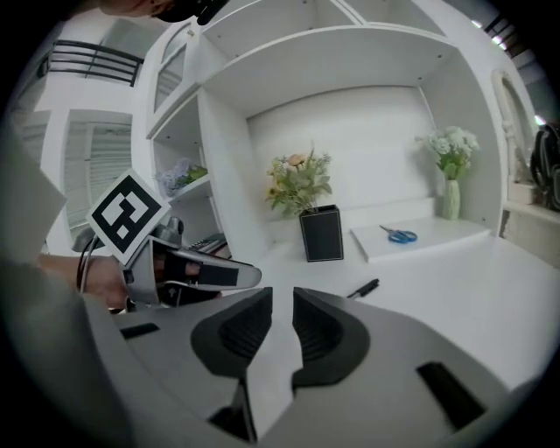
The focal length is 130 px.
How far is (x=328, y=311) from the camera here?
2.55 inches

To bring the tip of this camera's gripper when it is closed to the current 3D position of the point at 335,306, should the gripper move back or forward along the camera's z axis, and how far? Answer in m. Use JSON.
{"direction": "back", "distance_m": 0.036}

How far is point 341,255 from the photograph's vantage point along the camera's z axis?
0.284 meters

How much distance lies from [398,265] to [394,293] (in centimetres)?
8.1

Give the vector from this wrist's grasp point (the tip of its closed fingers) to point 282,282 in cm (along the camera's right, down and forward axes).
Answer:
(0.5, 6.7, 15.5)

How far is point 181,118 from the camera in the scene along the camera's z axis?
0.281m

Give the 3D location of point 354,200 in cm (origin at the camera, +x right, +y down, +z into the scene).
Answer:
(24.3, -8.0, 41.3)

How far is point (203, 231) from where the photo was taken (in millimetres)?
508

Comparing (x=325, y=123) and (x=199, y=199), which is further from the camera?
(x=199, y=199)

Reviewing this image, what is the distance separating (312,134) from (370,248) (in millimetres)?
395

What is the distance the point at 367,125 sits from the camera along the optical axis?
33.6 cm

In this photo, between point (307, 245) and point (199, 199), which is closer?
point (307, 245)

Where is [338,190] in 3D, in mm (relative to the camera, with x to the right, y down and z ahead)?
(186, -115, 419)

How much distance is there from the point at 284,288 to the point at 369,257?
0.184 metres

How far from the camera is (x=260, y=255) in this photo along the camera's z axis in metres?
0.405

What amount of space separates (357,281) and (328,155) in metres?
0.384

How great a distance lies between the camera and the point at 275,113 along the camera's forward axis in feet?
1.323

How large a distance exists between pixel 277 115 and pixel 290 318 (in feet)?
1.924

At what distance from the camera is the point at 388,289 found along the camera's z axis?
0.539 ft

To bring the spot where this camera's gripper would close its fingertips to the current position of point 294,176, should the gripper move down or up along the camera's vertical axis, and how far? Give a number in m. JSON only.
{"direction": "up", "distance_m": 0.184}

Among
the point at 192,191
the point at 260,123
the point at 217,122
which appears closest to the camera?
the point at 217,122

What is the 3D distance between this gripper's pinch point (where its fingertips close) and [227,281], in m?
0.058

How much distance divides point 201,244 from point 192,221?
141 millimetres

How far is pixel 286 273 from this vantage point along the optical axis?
0.950 feet

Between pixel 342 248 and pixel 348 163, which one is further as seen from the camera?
pixel 348 163

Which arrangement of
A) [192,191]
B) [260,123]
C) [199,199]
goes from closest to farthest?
1. [192,191]
2. [260,123]
3. [199,199]

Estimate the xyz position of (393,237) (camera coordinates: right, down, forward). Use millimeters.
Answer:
(275, 33, 273)
